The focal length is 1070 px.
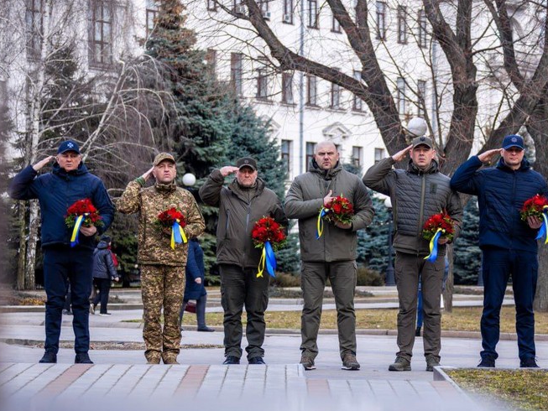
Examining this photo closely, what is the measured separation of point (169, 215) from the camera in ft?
34.8

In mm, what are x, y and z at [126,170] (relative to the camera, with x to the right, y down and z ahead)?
(-4355, -1029, 31823)

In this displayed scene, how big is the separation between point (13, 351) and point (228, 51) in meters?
11.8

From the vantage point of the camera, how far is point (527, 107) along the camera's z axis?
67.8 feet

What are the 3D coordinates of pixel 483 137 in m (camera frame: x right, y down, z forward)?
(4.66, -1.50, 23.66)

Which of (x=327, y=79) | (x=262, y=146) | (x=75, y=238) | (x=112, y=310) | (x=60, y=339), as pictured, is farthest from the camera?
(x=262, y=146)

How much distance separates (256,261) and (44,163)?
2305 mm

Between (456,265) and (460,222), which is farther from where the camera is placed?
(456,265)

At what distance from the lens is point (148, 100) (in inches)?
1272

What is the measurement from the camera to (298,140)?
6353 centimetres

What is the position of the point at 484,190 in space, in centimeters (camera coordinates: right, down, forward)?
(209, -15, 1059)

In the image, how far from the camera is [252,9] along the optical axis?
20070 mm

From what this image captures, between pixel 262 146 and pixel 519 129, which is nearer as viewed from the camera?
pixel 519 129

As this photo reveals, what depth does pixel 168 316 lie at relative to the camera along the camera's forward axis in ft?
35.5

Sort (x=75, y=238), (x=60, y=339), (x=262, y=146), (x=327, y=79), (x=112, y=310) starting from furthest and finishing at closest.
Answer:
(x=262, y=146) > (x=112, y=310) > (x=327, y=79) > (x=60, y=339) > (x=75, y=238)

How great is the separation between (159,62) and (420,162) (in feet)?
77.4

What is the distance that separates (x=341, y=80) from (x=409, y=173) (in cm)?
991

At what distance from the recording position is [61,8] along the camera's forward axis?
31.2 meters

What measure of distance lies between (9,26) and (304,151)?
36254 mm

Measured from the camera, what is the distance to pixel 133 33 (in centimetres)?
3338

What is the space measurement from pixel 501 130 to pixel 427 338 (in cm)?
1127

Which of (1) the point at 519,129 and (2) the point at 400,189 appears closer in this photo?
(2) the point at 400,189

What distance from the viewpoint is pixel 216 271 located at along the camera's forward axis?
4238cm
